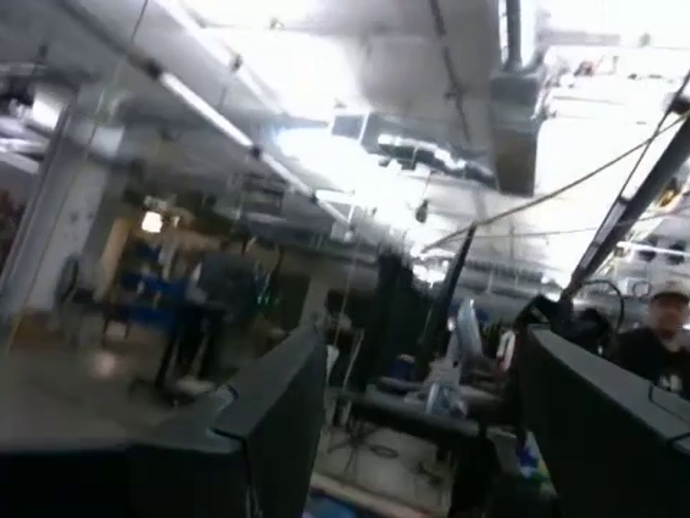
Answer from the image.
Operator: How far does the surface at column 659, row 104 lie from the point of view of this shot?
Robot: ~2.687 m
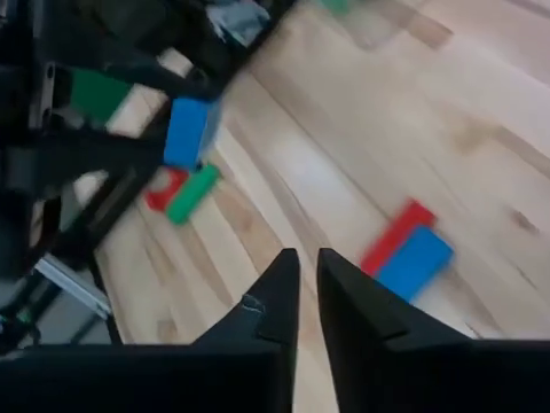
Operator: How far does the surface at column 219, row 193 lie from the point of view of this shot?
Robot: ~0.470 m
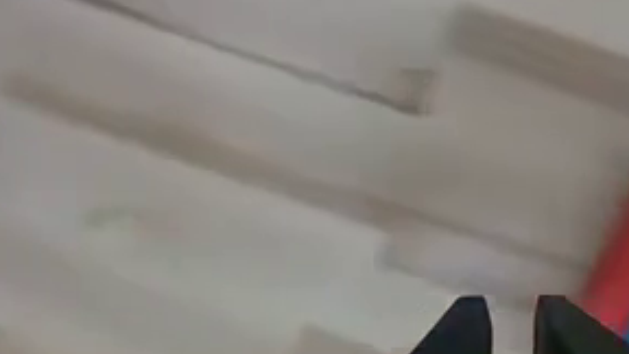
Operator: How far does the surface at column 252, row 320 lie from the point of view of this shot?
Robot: ~0.279 m
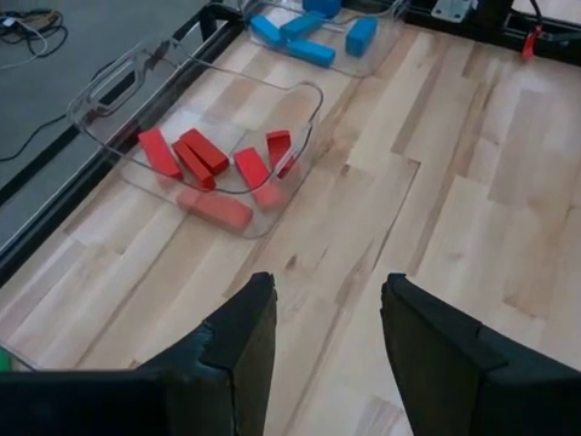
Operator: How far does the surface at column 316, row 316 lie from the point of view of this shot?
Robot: ~0.401 m
